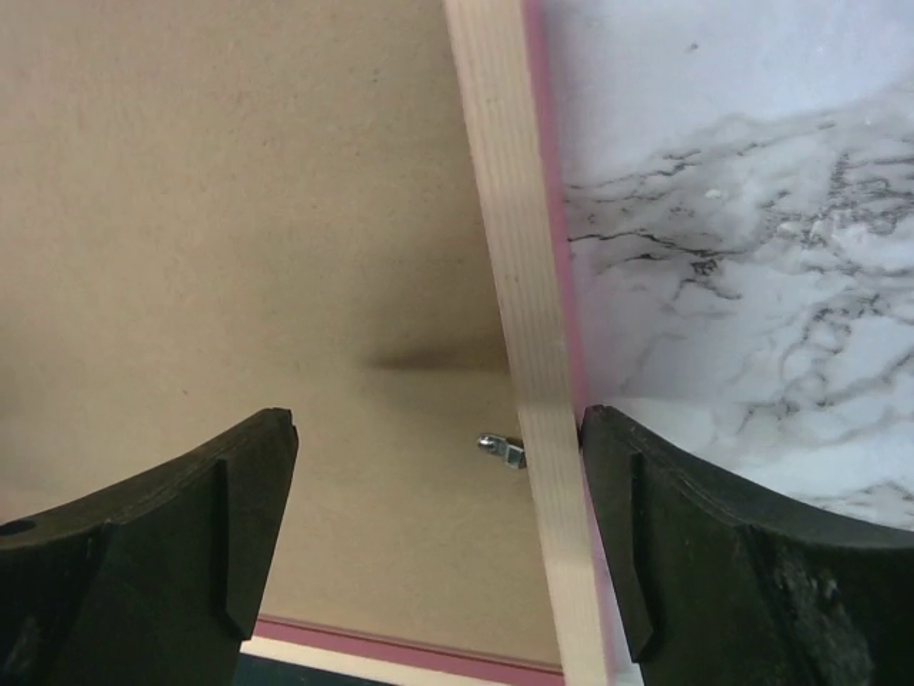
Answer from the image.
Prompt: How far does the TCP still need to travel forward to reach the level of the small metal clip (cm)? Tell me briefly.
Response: Roughly 1.0cm.

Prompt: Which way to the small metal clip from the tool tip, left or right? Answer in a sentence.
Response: For the small metal clip, it's right.

